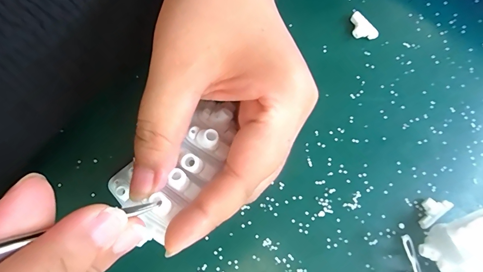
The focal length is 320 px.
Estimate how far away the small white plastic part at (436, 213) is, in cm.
19.6
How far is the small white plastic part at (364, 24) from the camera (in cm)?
22.8
